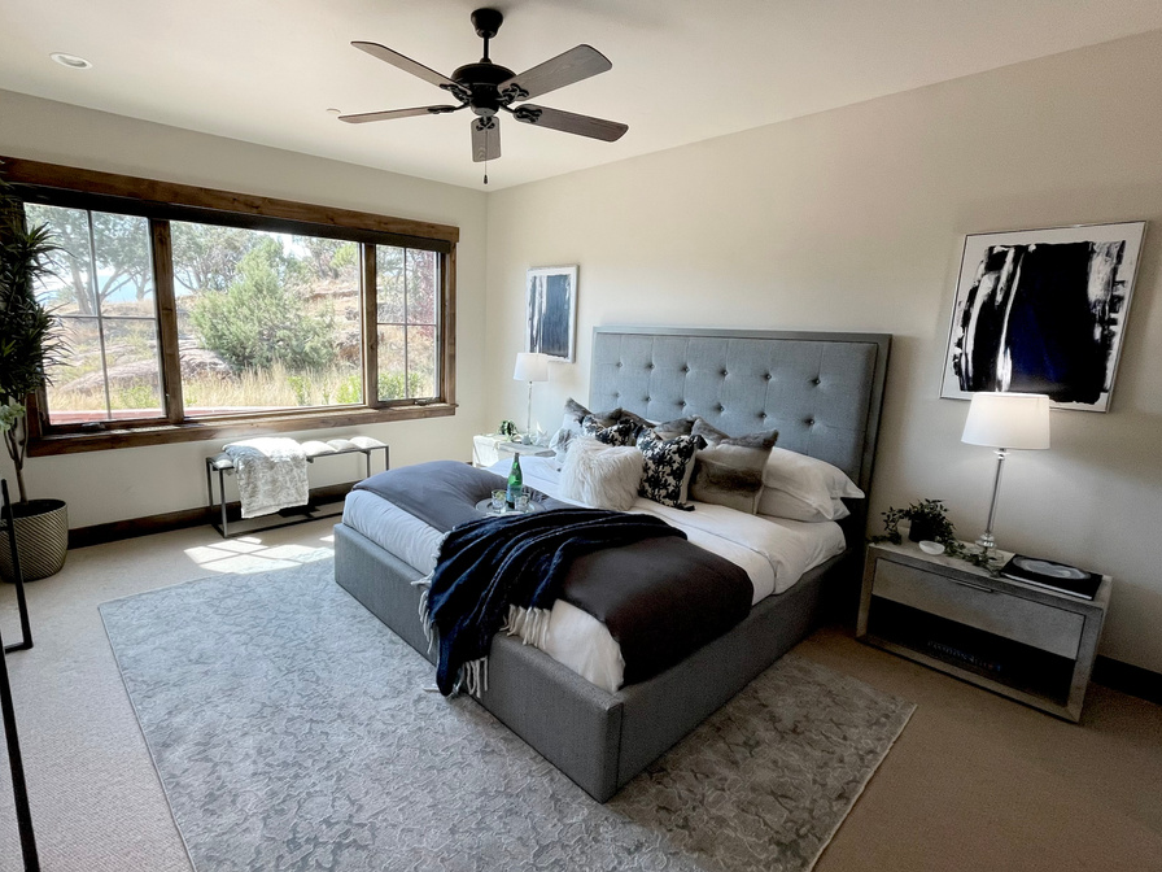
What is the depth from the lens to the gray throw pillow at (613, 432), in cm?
370.5
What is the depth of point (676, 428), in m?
3.734
